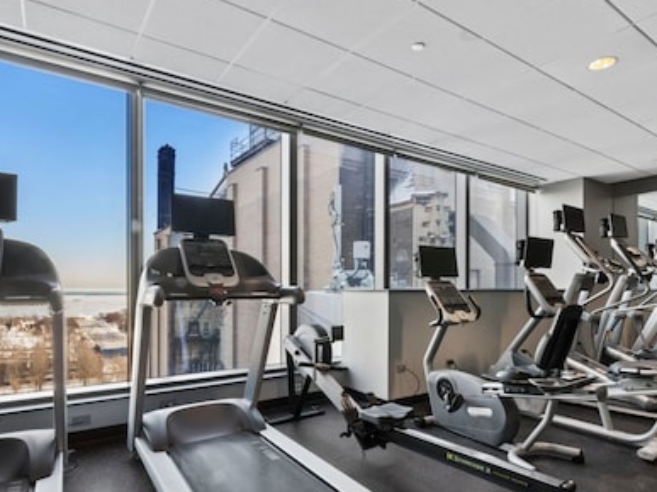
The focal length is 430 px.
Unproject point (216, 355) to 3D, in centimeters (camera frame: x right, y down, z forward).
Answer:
(-110, 108, 414)

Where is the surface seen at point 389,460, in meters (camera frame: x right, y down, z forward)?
(0.43, 1.52, 2.94)

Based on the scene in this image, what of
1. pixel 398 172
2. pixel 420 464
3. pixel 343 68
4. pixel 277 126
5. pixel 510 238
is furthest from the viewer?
pixel 510 238

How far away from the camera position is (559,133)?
16.2 ft

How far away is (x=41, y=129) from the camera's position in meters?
3.47

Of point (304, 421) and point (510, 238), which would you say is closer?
point (304, 421)

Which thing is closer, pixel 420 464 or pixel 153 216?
pixel 420 464

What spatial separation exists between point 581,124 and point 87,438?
18.1ft

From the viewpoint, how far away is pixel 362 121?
466cm

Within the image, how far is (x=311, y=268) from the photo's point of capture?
16.1 feet

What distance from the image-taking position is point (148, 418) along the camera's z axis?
2881 mm

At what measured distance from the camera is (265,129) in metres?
4.66

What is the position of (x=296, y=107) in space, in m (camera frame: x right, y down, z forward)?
(-0.32, -1.35, 4.32)

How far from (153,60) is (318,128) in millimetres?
1882

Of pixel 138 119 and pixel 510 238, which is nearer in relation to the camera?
pixel 138 119

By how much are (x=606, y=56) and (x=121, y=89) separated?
12.7 feet

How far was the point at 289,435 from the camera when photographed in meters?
3.44

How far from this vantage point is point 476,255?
263 inches

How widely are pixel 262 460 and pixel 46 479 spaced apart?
116 cm

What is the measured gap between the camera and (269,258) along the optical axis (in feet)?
15.2

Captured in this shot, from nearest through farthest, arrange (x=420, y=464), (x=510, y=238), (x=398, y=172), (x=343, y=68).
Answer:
(x=420, y=464) → (x=343, y=68) → (x=398, y=172) → (x=510, y=238)

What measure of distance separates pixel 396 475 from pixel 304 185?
3.08m

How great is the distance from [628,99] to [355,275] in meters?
3.18
